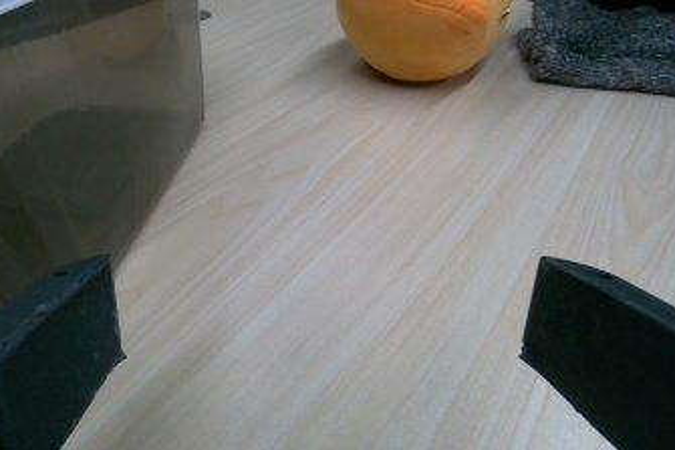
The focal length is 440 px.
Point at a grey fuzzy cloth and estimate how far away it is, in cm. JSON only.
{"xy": [635, 49], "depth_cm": 31.9}
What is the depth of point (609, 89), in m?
0.326
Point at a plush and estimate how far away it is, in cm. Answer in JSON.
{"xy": [422, 39], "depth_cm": 29.6}
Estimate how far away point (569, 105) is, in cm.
31.1
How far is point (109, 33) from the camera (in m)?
0.172
